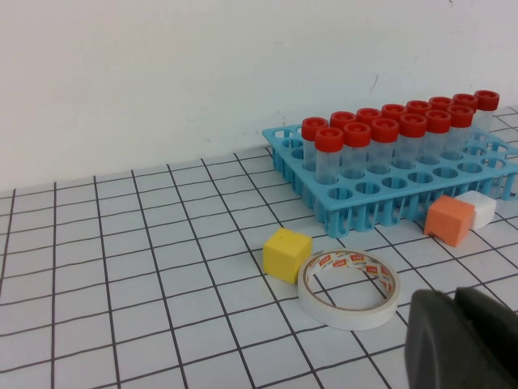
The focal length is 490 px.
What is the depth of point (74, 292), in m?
0.46
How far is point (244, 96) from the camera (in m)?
0.66
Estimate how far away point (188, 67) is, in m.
0.62
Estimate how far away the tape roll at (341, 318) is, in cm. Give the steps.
Physical size ≈ 8.8 cm
Edges: (298, 282), (398, 297)
Size in pixels = √((398 − 298)² + (297 − 282)²) = 101 px
Depth = focal length × physical size / size in pixels = 490 × 8.8 / 101 = 42.7 cm
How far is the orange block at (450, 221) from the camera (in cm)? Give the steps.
Physical size ≈ 4.4 cm
Edges: (428, 214), (469, 227)
Size in pixels = √((469 − 428)² + (227 − 214)²) = 43 px
Depth = focal length × physical size / size in pixels = 490 × 4.4 / 43 = 50.1 cm
